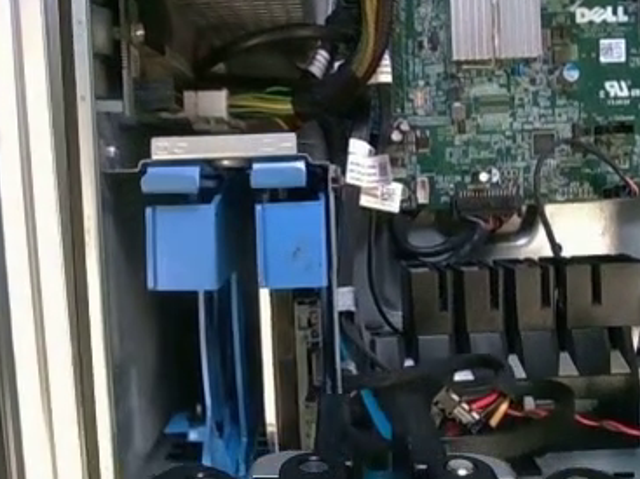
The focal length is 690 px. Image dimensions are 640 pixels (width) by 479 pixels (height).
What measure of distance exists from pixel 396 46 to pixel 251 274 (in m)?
0.15

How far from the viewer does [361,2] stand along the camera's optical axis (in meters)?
0.26

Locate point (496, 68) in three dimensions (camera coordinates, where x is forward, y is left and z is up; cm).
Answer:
(34.0, -8.8, 8.6)

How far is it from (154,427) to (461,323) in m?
0.12

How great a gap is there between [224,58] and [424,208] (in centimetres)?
13.4

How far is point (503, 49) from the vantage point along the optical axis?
0.33m

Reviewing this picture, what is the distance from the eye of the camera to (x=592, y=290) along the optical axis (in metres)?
0.28

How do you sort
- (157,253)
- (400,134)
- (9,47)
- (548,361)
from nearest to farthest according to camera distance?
(157,253)
(548,361)
(400,134)
(9,47)

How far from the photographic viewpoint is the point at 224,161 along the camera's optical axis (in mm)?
215

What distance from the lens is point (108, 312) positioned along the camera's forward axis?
0.670 ft

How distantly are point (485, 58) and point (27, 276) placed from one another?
0.883 ft

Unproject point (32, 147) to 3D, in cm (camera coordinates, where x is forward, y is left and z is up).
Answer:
(37.0, 15.6, 5.0)

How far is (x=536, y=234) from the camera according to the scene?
36.4cm

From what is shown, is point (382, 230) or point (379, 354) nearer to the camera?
point (379, 354)

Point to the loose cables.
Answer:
[534,408]

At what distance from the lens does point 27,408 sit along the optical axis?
0.38 meters

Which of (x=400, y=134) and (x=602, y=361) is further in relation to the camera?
(x=400, y=134)

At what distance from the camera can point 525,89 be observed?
0.34m
